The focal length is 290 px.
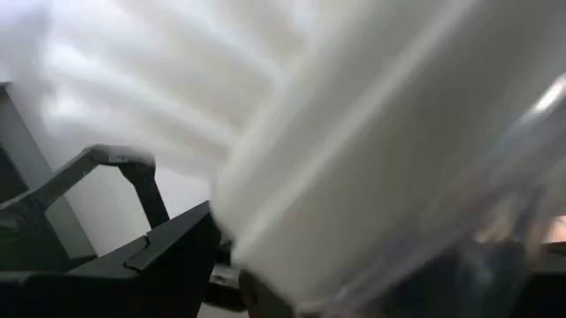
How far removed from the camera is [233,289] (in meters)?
0.169

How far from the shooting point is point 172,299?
7.1 centimetres

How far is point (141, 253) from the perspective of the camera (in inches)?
2.61

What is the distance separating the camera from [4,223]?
507 millimetres

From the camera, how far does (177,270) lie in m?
0.072

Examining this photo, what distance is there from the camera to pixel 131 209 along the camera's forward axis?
2699mm

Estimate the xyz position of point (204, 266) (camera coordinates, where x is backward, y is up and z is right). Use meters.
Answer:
(-0.088, -0.033, -0.025)

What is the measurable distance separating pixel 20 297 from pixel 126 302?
2.2cm

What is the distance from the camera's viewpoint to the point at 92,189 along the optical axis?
2751 mm

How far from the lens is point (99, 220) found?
2870 millimetres

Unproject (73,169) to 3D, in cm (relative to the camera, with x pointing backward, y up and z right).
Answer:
(-61.3, -2.1, -46.1)

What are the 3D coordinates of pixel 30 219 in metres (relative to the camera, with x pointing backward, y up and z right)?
(-0.546, -0.116, -0.495)

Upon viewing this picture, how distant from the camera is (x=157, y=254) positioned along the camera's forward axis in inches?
2.56
